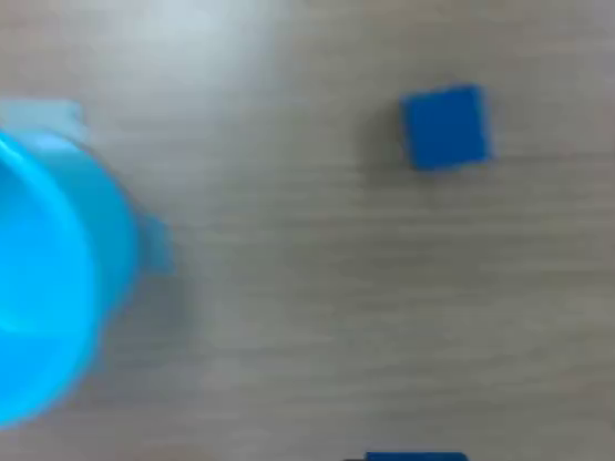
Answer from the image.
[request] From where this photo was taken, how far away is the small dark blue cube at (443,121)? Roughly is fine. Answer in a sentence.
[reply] Its depth is about 233 mm.
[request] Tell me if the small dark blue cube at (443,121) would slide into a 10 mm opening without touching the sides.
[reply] no
